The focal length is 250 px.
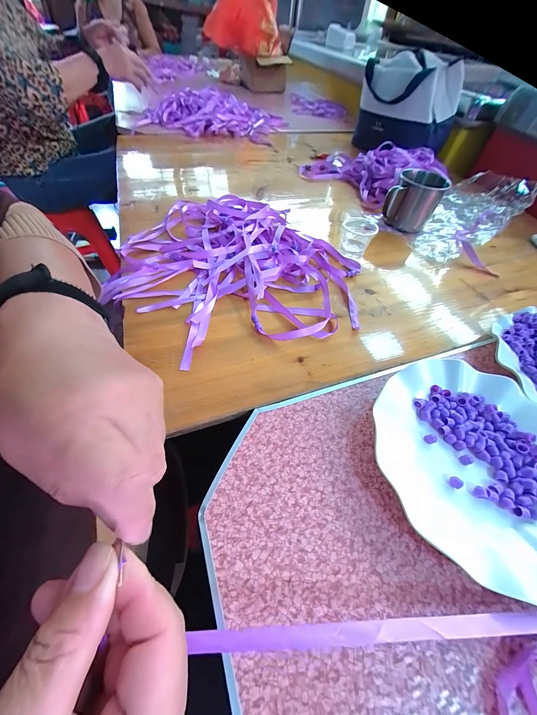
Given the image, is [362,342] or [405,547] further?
[362,342]

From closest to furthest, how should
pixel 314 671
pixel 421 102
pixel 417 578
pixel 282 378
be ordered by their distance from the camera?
pixel 314 671 < pixel 417 578 < pixel 282 378 < pixel 421 102

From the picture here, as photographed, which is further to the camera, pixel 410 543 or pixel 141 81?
pixel 141 81

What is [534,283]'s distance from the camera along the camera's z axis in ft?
1.36

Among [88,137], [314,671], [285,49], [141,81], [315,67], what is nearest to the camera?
[314,671]

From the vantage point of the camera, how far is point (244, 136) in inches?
29.40

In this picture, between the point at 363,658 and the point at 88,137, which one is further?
the point at 88,137

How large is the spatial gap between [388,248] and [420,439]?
34.1 centimetres

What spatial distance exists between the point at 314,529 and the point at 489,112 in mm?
1039

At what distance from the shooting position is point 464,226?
48.7 centimetres

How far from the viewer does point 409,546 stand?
0.19 meters

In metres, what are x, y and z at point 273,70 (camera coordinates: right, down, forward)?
(0.019, -1.177, 1.041)

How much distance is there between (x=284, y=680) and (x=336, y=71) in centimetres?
185.9

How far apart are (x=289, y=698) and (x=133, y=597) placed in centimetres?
12.9

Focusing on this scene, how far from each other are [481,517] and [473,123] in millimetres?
950

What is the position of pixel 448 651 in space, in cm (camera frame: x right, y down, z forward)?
(11.6, 18.8, 16.3)

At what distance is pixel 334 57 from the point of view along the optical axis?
108.0 centimetres

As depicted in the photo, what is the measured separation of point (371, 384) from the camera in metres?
0.28

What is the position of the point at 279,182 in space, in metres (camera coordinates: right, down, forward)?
(0.023, -0.387, 0.562)

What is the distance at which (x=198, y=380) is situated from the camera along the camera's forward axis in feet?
0.87

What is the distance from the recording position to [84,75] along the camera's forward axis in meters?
0.77

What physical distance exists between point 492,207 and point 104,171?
1235 mm

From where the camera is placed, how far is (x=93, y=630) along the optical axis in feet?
0.30
